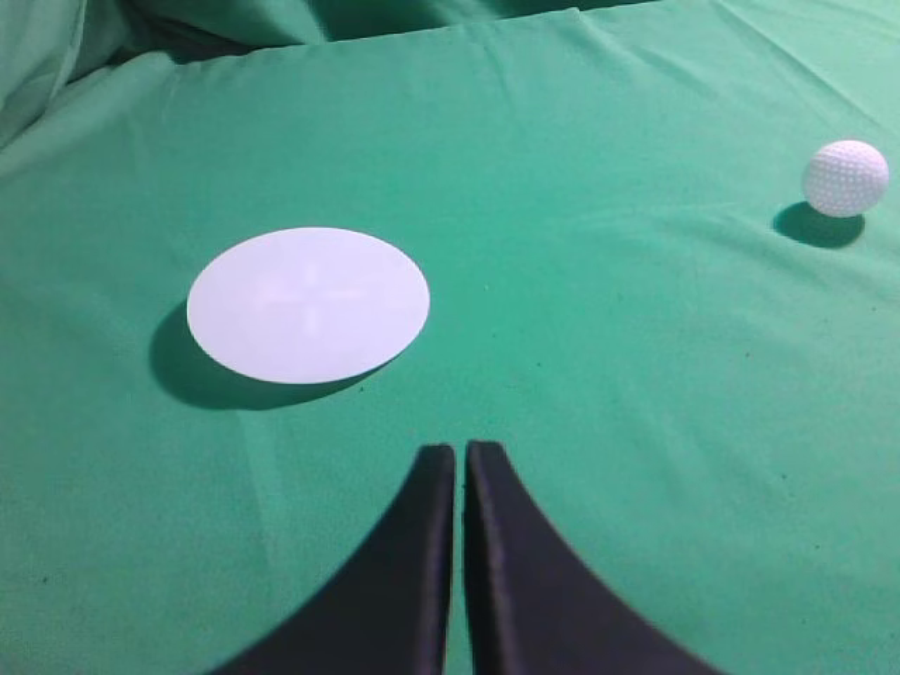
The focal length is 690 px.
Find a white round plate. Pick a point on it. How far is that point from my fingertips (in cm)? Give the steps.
Where the fingertips would meet: pixel (463, 496), depth ≈ 12.0 cm
White round plate: pixel (307, 304), depth ≈ 34.7 cm
Forward = object depth - fingertip depth = 34.7 - 12.0 = 22.7 cm
Right of the fingertips ≈ -7.4 cm
Down from the fingertips ≈ -3.7 cm
Total distance = √(forward² + right² + down²) = √(22.7² + (-7.4)² + (-3.7)²) = 24.2 cm
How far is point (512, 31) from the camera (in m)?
0.652
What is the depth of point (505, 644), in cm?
6.5
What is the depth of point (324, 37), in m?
0.692
